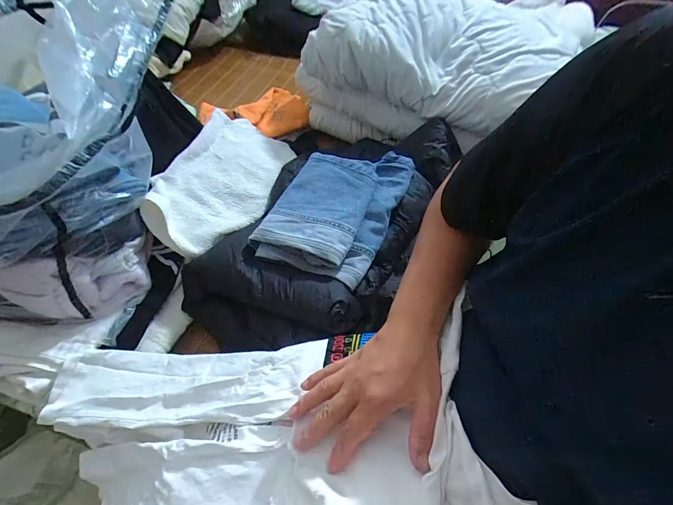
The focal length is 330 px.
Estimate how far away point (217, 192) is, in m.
0.578
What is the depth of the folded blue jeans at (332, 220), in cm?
55.7
